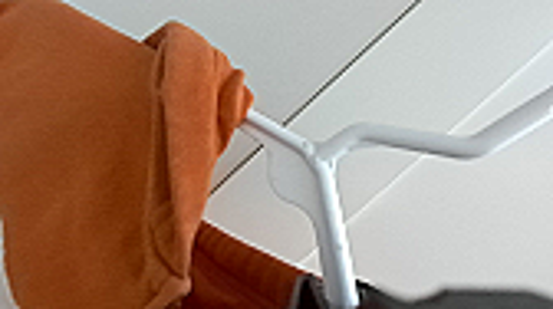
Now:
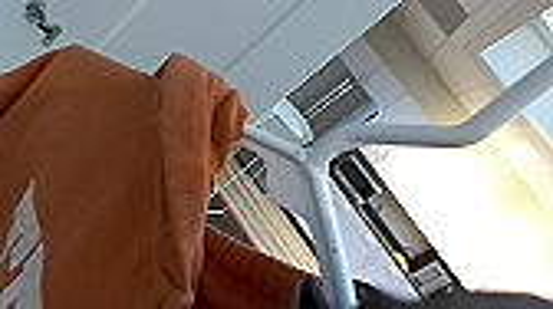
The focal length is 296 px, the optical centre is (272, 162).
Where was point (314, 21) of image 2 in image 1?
[246, 209]
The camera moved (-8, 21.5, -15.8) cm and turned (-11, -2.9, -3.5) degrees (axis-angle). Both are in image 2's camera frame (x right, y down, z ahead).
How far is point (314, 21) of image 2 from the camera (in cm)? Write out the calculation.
Same point in image 1: (246, 209)
Lens distortion: small
Without the rotation = (246, 209) rotated by (11, 2.9, 3.5) degrees = (260, 151)
Shift in y = 151 - 21 = 130 px
Pixels from centre = 151 - 162 = -11 px
Depth = (focal length * move down - pixels from centre * move ahead) / shift = (296 * 21.5 - (-11) * (-15.8)) / 130 = (6364 - 173.8) / 130 = 6190.2 / 130 = 47.6 cm
